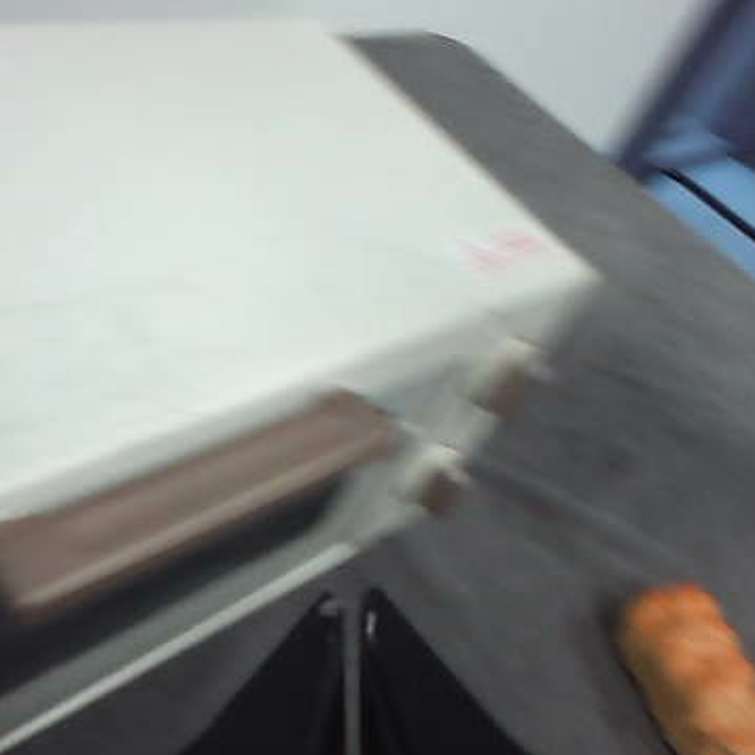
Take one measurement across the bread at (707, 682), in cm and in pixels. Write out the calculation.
Physical size ~ 6.0 cm
Endpoints: (651, 718), (748, 657)
Apparent size = sqrt((748 - 651)**2 + (718 - 657)**2) = 115 px
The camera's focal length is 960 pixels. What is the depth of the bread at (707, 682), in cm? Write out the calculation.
Depth = focal length * physical size / apparent size = 960 * 6.0 / 115 = 50.1 cm
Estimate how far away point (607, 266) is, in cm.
87.0
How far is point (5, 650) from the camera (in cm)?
30.9
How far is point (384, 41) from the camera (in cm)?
105.2
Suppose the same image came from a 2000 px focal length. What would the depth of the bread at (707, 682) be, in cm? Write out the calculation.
Depth = focal length * physical size / apparent size = 2000 * 6.0 / 115 = 104.3 cm
